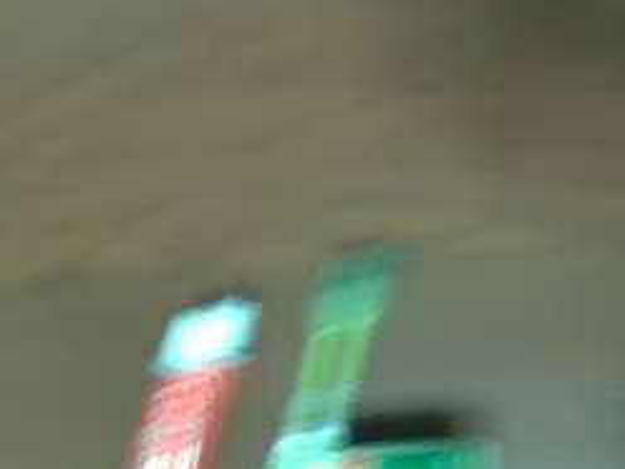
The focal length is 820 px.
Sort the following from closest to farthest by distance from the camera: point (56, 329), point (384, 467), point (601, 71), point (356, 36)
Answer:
point (384, 467), point (601, 71), point (356, 36), point (56, 329)

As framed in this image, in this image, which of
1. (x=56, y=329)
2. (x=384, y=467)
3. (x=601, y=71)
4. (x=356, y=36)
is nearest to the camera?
(x=384, y=467)

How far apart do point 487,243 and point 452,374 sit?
0.171ft

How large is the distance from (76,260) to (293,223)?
0.099 metres

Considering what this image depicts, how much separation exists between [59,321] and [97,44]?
0.122m

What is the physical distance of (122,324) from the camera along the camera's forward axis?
1.154 ft

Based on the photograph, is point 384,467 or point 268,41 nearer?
point 384,467

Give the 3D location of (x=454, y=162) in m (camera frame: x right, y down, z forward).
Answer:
(0.056, -0.027, 0.320)

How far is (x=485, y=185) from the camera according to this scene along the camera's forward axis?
1.035ft

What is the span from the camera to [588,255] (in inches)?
11.88

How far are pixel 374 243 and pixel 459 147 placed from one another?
0.050 metres

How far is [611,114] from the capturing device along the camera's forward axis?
30.5 cm

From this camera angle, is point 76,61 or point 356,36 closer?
point 356,36

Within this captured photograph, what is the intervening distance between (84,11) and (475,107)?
17.8 cm

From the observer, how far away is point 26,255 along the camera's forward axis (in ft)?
1.208

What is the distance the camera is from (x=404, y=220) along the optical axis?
32.3cm

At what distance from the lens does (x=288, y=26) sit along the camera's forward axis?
0.346 metres

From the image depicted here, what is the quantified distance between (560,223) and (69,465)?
22.9cm

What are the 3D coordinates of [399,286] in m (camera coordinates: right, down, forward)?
(0.034, 0.021, 0.320)

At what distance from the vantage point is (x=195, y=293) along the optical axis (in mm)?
344

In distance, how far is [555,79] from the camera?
0.313 metres

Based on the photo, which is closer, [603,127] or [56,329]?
[603,127]

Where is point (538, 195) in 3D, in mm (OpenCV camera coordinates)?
(86, -14, 309)
